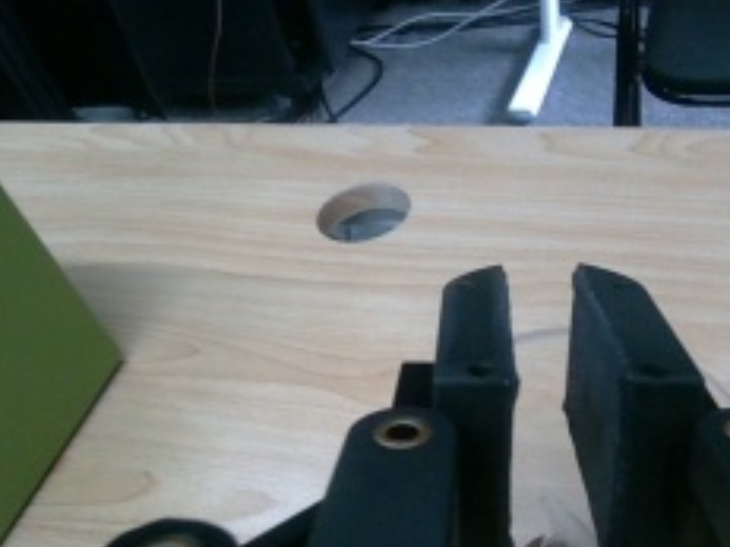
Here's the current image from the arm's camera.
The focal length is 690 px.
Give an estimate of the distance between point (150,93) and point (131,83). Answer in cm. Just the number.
4.3

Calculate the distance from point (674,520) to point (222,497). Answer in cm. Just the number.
20.6

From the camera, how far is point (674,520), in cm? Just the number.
7.5

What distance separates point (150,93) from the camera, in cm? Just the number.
163.2

